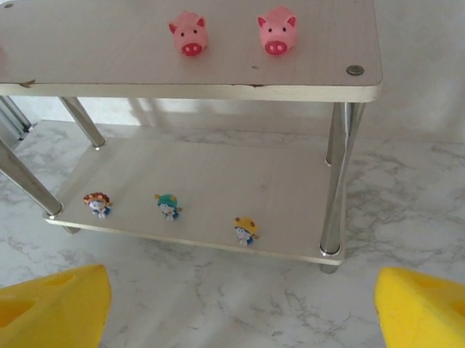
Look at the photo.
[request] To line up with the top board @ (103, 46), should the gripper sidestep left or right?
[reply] left
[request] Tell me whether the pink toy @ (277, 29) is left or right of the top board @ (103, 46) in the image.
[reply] right
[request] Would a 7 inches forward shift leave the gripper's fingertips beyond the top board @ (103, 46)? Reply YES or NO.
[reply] NO
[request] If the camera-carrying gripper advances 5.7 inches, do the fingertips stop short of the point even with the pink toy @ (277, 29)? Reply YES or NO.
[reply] YES
